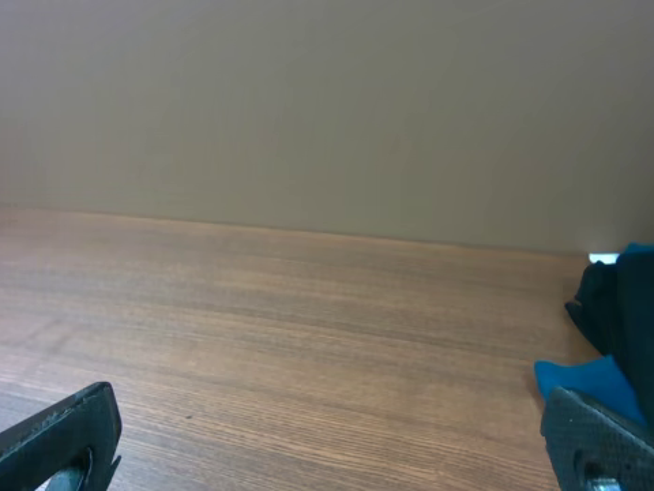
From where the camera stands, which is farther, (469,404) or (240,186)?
(240,186)

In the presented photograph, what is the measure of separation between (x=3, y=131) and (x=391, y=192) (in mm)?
649

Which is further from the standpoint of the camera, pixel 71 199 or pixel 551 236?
pixel 71 199

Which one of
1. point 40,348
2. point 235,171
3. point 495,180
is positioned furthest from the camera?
point 235,171

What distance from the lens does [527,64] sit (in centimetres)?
48.8

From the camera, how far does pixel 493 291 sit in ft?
1.63

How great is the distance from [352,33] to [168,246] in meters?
0.38

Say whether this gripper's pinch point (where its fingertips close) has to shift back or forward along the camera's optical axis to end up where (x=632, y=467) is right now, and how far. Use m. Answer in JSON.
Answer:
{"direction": "back", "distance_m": 0.028}

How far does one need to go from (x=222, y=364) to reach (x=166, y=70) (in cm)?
42.6

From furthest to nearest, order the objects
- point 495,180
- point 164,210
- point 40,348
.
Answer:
point 164,210 > point 495,180 > point 40,348

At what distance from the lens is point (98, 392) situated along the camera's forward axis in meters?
0.09

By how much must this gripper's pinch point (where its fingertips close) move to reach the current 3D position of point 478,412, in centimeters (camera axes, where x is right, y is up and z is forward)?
(11.5, -9.5, 24.3)

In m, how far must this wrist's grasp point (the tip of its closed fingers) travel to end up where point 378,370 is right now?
0.30

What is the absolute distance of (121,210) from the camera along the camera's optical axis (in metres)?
0.75

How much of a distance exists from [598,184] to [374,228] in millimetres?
291

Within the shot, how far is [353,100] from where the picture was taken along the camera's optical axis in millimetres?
561

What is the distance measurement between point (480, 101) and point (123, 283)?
0.48 meters

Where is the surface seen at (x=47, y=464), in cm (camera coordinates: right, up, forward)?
(-4.5, -3.5, 7.2)

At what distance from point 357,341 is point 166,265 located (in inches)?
11.49

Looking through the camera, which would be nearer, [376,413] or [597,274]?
[376,413]

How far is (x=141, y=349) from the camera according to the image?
0.42 metres

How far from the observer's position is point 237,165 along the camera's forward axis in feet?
2.13

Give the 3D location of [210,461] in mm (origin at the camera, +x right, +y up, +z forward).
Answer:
(-80, -149, 307)

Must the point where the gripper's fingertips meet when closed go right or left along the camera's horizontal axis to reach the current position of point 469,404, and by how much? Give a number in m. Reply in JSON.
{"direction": "right", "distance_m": 0.110}

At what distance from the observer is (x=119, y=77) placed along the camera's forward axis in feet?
2.08

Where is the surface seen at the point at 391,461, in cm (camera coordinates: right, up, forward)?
(4.5, -14.8, 30.0)

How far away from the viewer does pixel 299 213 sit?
660 millimetres
